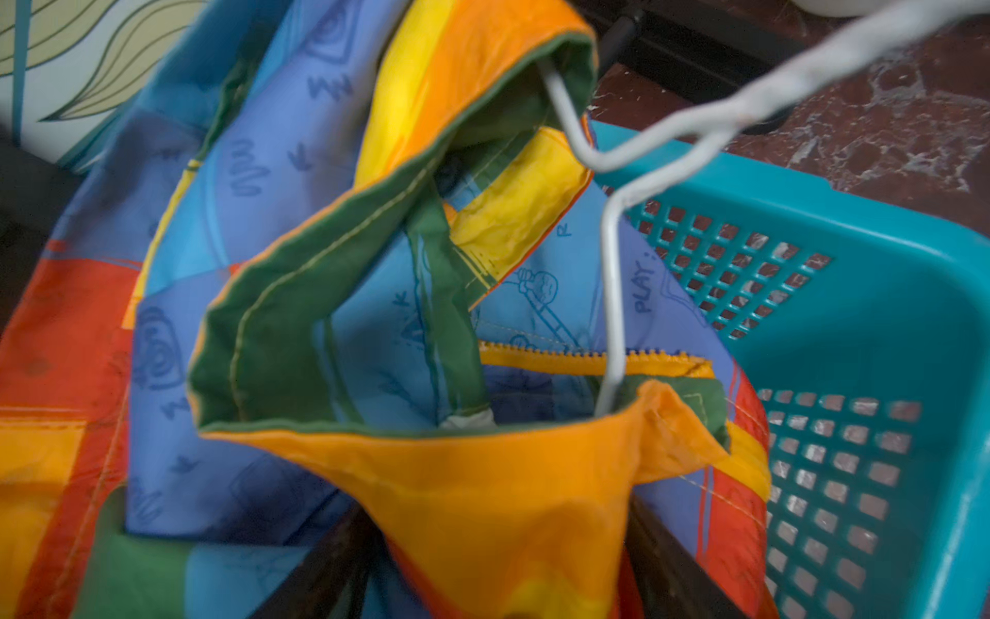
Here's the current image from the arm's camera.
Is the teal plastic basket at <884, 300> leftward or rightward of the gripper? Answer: right
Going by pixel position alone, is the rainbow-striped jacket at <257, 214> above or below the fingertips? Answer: above
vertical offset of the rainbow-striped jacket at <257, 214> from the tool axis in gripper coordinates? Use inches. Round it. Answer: up 3 in
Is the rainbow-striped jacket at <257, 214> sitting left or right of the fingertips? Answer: left
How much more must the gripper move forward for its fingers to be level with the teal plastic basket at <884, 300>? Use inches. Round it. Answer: 2 in
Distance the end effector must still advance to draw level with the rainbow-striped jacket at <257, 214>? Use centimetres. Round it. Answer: 2 cm
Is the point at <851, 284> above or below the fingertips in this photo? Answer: above
